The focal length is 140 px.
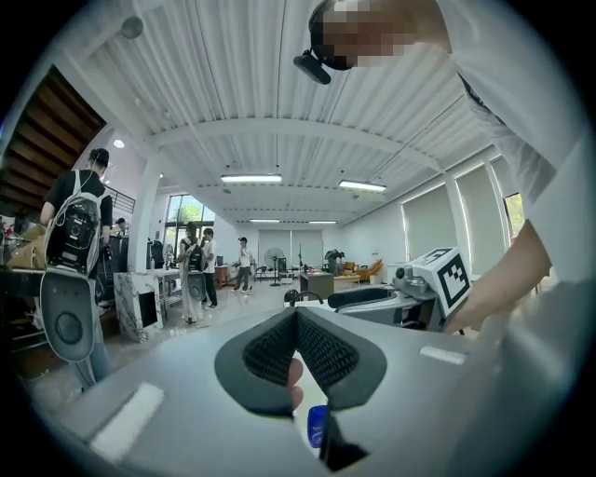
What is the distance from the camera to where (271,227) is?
4.608 meters

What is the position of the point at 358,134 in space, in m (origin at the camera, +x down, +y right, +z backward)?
(-1.548, 0.893, -1.749)

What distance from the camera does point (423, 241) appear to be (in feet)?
9.971

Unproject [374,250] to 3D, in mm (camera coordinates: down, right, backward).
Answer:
(475, 2759, -4790)

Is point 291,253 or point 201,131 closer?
point 201,131

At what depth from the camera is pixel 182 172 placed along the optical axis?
234.4 centimetres

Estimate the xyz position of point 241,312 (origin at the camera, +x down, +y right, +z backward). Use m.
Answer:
(1.488, -1.142, -2.465)

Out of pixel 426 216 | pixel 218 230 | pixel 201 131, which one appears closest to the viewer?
pixel 201 131

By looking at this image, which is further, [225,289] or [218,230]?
[218,230]

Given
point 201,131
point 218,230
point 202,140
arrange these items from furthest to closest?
point 218,230 → point 202,140 → point 201,131

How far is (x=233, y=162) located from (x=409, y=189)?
4.239 meters

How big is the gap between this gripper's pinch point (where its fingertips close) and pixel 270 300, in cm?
364.9

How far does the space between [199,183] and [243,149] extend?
1779 millimetres

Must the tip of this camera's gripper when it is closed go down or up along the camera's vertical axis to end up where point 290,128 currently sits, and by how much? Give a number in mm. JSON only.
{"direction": "up", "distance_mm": 1519}

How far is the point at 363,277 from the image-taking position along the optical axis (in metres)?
4.664

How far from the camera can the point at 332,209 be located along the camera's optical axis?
15.680 ft

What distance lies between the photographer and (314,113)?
1.500 metres

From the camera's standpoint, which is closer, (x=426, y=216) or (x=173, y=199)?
(x=426, y=216)

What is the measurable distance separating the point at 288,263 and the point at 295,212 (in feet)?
5.597

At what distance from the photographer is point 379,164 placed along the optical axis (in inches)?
99.64

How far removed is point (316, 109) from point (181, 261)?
288.3cm

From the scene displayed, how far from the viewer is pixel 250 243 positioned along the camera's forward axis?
14.946ft

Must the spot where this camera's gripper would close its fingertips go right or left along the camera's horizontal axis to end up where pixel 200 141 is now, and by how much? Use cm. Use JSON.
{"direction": "left", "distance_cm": 140.7}

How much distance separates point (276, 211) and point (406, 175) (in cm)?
383.9

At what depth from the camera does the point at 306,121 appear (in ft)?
5.302

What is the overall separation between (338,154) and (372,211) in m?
3.298

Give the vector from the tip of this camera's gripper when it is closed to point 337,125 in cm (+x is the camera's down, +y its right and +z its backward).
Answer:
(-168.1, 54.3, -157.8)
